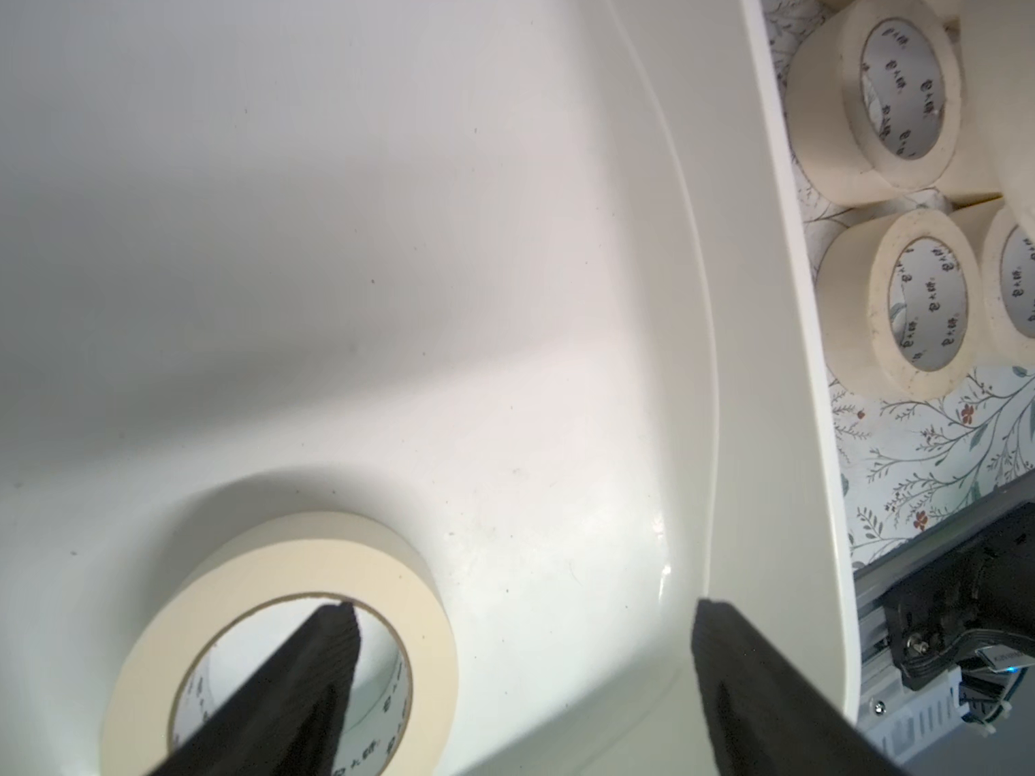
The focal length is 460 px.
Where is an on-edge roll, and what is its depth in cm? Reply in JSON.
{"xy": [898, 280], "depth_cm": 30.2}
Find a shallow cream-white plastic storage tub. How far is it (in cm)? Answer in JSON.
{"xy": [312, 235], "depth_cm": 19.8}
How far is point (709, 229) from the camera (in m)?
0.204
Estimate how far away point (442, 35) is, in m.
0.215
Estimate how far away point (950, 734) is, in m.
0.338
